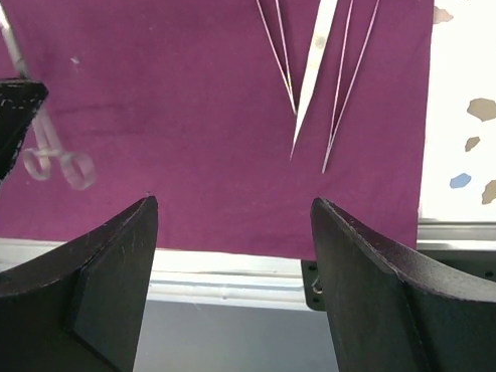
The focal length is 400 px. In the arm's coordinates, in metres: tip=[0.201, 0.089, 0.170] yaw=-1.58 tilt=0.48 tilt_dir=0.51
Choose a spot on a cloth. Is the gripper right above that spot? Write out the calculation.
Cloth: pixel (130, 4)
Where the gripper would land: (290, 87)
Gap right in the picture ≈ -0.120 m
Gap up in the picture ≈ 0.054 m
Picture right, in the arm's axes = (cos(yaw), sin(yaw)) = (cos(-1.58), sin(-1.58)) = (-0.009, -1.000)
Picture up, in the arm's axes = (-sin(yaw), cos(yaw)) = (1.000, -0.009)
Move = gap right × picture right + gap up × picture up = -0.120 × (-0.009, -1.000) + 0.054 × (1.000, -0.009) = (0.055, 0.120) m
New position = tip + move = (0.201, 0.089) + (0.055, 0.120) = (0.256, 0.209) m
Distance to move = √(0.055² + 0.120²) = 0.132 m
Lined up (within 0.02 m)? 0.132 ≥ 0.02, so no
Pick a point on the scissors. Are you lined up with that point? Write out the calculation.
Scissors: pixel (75, 165)
Where the gripper would land: (290, 87)
Gap right in the picture ≈ -0.198 m
Gap up in the picture ≈ -0.091 m
Picture right, in the arm's axes = (cos(yaw), sin(yaw)) = (cos(-1.58), sin(-1.58)) = (-0.009, -1.000)
Picture up, in the arm's axes = (-sin(yaw), cos(yaw)) = (1.000, -0.009)
Move = gap right × picture right + gap up × picture up = -0.198 × (-0.009, -1.000) + (-0.091) × (1.000, -0.009) = (-0.089, 0.199) m
New position = tip + move = (0.201, 0.089) + (-0.089, 0.199) = (0.112, 0.288) m
Distance to move = √((-0.089)² + 0.199²) = 0.218 m
Lined up (within 0.02 m)? 0.218 ≥ 0.02, so no
